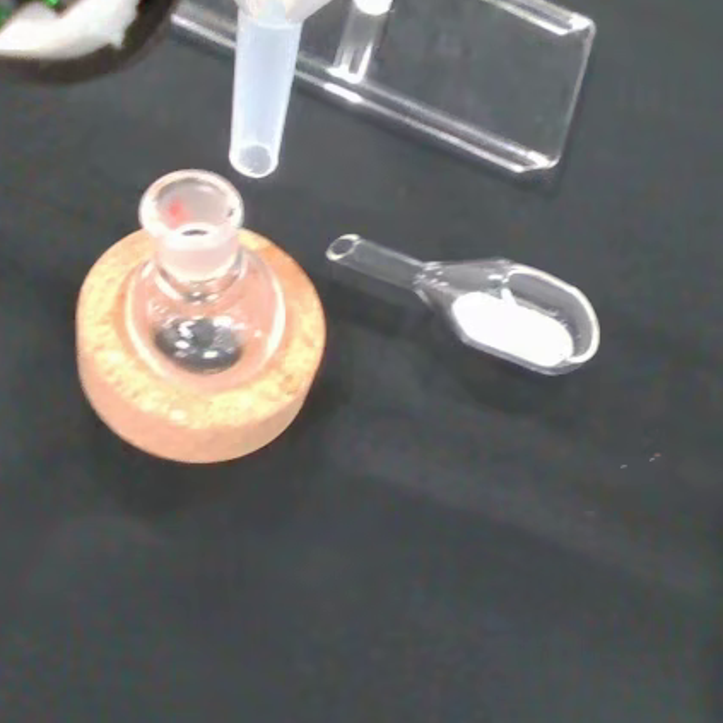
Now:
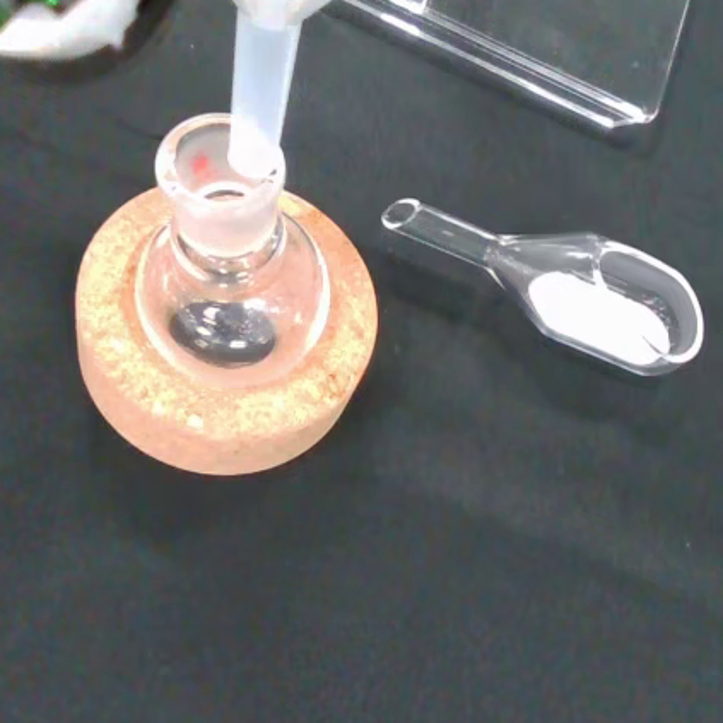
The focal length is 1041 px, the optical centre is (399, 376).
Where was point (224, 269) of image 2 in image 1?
[197, 291]
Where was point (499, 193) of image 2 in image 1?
[427, 229]
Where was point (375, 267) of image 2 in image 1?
[322, 291]
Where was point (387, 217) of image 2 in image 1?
[331, 251]
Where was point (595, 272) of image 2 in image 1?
[505, 291]
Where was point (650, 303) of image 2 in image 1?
[553, 315]
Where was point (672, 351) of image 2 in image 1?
[573, 354]
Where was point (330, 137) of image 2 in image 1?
[283, 186]
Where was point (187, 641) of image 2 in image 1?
[175, 598]
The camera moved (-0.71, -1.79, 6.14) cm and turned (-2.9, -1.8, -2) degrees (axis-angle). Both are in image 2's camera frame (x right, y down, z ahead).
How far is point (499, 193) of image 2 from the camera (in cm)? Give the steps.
In image 1: (427, 229)
Lens distortion: small
Without the rotation = (427, 229) rotated by (2.9, 1.8, 2) degrees = (466, 176)
Shift in x = 466 − 499 = -33 px
Pixels from centre = 466 − 399 = 67 px
Depth = (focal length × move right − pixels from centre × move ahead) / shift = (1041 × (-0.71) − 67 × 6.14) / (-33) = (-739.11 − 411.38) / (-33) = -1150.49 / (-33) = 34.9 cm
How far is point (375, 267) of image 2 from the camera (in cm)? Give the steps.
In image 1: (322, 291)
Lens distortion: small
Without the rotation = (322, 291) rotated by (2.9, 1.8, 2) degrees = (358, 236)
Shift in y = 236 − 267 = -31 px
Pixels from centre = 236 − 376 = -140 px
Depth = (focal length × move down − pixels from centre × move ahead) / shift = (1041 × (-1.79) − (-140) × 6.14) / (-31) = (-1863.39 − (-859.6)) / (-31) = -1003.79 / (-31) = 32.4 cm
